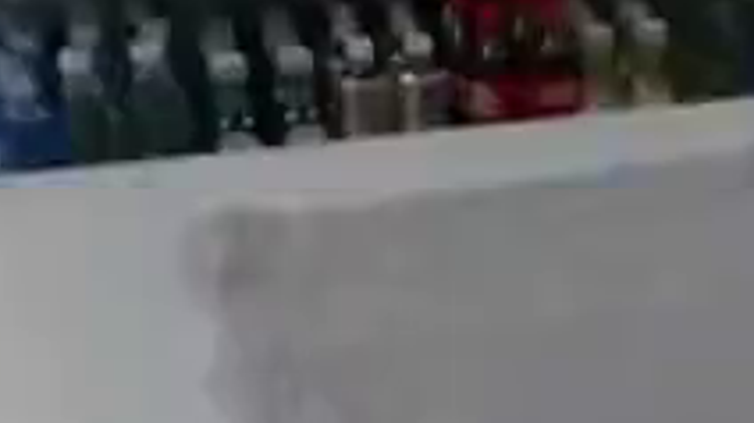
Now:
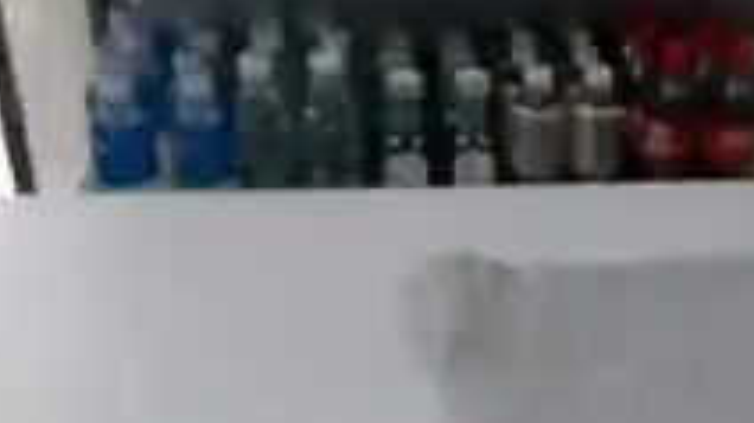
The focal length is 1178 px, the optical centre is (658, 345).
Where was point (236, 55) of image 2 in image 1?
[57, 51]
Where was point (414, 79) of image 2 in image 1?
[238, 61]
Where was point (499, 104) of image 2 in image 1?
[325, 79]
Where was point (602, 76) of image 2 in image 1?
[422, 43]
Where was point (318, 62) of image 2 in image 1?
[139, 51]
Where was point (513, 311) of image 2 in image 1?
[282, 250]
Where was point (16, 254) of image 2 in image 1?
out of view
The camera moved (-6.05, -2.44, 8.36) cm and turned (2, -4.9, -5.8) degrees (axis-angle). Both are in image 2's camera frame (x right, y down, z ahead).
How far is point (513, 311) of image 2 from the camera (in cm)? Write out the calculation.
Match in image 1: (282, 250)
Lens distortion: small
Without the rotation = (282, 250) rotated by (-2, 4.9, 5.8) degrees = (400, 261)
Disparity in x = 400 - 513 = -113 px
Pixels from centre = 400 - 658 = -258 px
Depth = (focal length × move right - pixels from centre × move ahead) / disparity = (1178 × (-6.05) - (-258) × 8.36) / (-113) = (-7126.9 - (-2156.88)) / (-113) = -4970.02 / (-113) = 44.0 cm
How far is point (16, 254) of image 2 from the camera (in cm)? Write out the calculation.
Match in image 1: out of view, so can't triangulate
Depth ≈ 45.0 cm
